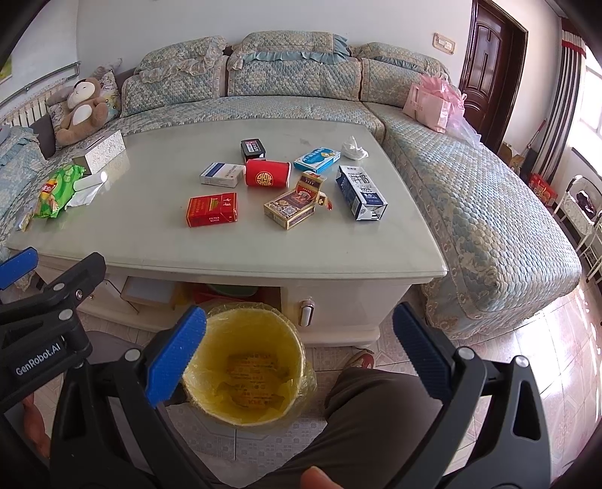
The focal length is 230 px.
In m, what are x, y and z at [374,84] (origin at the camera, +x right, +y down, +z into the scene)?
(0.520, -1.111, 1.305)

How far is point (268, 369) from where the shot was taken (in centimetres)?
61.2

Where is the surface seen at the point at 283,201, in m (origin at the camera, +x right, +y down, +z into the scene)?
(-0.031, -0.070, 0.399)

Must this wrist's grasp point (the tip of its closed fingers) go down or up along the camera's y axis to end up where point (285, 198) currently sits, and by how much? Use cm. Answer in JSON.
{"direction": "up", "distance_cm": 11.4}

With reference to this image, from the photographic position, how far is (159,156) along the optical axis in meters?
0.565

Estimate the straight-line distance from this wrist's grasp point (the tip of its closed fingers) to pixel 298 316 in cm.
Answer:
40.9

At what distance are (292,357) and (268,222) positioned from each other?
0.292 metres

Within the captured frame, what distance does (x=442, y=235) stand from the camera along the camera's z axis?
62.3 cm

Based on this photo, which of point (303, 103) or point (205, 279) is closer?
point (205, 279)

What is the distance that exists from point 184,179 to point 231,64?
51.69 inches

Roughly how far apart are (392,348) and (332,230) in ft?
1.823

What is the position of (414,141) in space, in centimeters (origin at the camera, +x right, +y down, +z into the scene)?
(51.9, -46.0, 89.8)

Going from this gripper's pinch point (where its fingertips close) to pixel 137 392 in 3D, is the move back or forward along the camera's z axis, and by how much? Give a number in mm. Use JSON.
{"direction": "back", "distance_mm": 84}

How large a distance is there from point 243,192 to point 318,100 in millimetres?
1175

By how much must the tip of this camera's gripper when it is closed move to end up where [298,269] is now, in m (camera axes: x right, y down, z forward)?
(-0.005, 0.003, 0.202)

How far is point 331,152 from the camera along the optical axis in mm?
544

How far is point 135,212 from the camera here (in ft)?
1.299

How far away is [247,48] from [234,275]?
1688mm

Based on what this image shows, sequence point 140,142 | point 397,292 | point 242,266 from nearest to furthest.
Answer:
point 242,266
point 397,292
point 140,142

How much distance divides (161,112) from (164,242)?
1.371 metres

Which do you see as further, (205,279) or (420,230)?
(420,230)

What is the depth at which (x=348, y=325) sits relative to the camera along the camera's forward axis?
23.01 inches

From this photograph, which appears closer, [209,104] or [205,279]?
[205,279]

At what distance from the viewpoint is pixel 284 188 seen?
0.464 meters

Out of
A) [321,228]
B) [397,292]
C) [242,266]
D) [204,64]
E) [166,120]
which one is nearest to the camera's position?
[242,266]

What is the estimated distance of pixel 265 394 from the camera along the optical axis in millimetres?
562

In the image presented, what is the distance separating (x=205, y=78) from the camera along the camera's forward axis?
1222 mm
